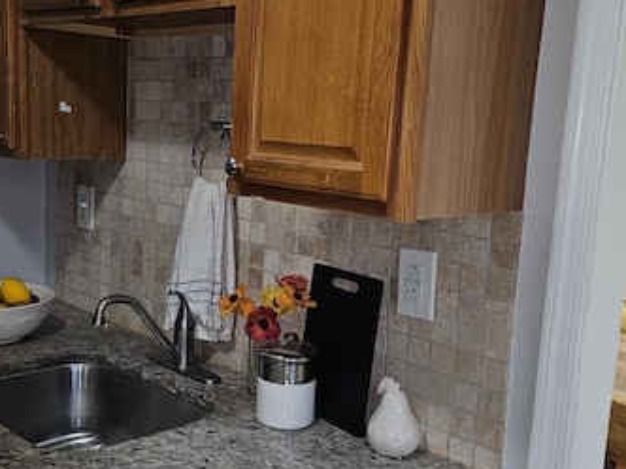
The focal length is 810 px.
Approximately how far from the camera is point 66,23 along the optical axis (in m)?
1.75

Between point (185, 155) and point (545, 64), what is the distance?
3.19ft

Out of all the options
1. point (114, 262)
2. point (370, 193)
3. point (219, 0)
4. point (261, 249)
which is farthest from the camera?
point (114, 262)

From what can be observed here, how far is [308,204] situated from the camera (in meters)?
1.25

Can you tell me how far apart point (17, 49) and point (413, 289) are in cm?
113

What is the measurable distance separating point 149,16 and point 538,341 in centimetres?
93

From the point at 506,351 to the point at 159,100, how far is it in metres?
1.12

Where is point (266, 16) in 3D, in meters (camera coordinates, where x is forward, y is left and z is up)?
(1.25, 0.07, 0.33)

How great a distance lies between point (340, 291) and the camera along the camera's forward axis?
1570 millimetres

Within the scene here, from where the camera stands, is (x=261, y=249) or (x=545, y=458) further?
(x=261, y=249)

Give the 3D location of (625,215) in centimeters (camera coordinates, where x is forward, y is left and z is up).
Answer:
(125, -47, 3)

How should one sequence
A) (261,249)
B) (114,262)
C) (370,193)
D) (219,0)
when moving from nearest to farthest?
(370,193) < (219,0) < (261,249) < (114,262)

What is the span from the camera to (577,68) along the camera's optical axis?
46.5 inches

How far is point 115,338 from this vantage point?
6.93 feet

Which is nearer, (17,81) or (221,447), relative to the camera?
(221,447)

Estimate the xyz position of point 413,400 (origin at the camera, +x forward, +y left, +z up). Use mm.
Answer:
(1472, -181, -301)

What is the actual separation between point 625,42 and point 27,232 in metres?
1.86

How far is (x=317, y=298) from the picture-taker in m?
1.61

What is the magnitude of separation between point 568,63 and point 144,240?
48.9 inches

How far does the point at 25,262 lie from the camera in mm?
2456

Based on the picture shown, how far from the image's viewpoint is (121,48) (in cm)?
209

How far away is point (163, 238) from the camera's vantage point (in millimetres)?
2065
